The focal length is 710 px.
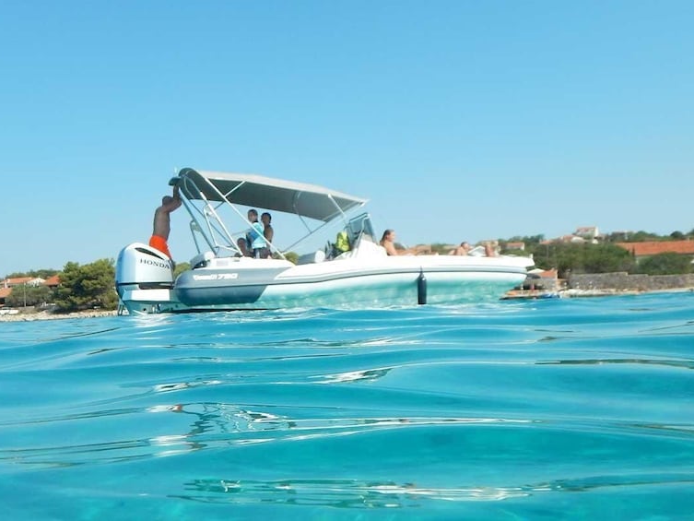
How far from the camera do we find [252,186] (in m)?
10.6

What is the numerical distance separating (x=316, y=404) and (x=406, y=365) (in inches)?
33.2

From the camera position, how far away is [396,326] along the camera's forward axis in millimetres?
5454

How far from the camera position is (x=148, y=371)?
3.44 meters

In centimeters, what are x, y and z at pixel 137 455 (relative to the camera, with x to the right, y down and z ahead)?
(-53, 49, 181)

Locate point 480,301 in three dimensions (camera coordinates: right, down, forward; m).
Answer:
(2.10, 0.64, 11.17)

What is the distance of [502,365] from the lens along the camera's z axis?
3.02 m

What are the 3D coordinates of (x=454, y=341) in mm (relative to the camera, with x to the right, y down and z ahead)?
(632, 475, 4176)

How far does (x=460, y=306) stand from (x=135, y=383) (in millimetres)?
6504

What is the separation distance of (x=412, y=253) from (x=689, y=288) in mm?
30034

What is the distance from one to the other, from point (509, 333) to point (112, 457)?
3.18 m

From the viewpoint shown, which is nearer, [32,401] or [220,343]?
[32,401]

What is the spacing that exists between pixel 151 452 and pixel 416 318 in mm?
4412

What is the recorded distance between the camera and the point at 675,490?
1.39 metres

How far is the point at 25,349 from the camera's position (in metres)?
4.99

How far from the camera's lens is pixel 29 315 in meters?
22.9

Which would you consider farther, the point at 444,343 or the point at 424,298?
the point at 424,298

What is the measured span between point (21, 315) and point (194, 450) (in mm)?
23494

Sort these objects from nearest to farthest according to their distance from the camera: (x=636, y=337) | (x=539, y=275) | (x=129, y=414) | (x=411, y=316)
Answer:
(x=129, y=414) → (x=636, y=337) → (x=411, y=316) → (x=539, y=275)

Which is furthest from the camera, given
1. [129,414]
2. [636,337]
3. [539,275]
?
[539,275]

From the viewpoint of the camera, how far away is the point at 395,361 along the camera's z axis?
3.35 meters

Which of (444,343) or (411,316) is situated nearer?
(444,343)

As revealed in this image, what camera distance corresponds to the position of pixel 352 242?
10.7 m
